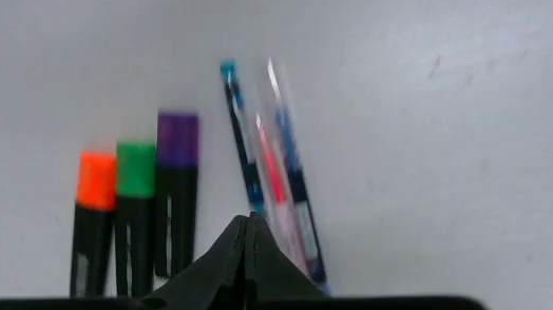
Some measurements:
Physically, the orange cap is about 0.04 m in length.
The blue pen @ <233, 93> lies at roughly 0.25 m from the camera.
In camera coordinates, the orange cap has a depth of 0.26 m.
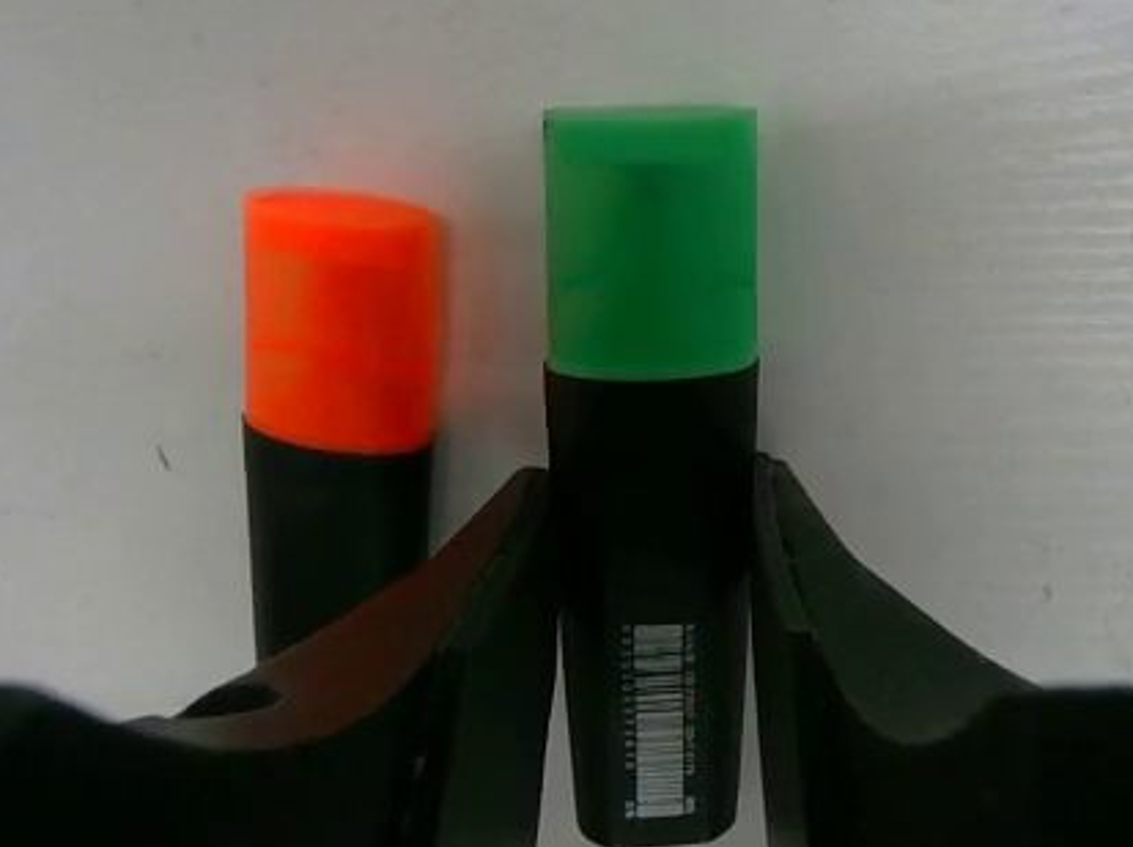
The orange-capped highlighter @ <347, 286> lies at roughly 0.14 m from the camera.
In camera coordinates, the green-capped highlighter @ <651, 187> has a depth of 0.12 m.
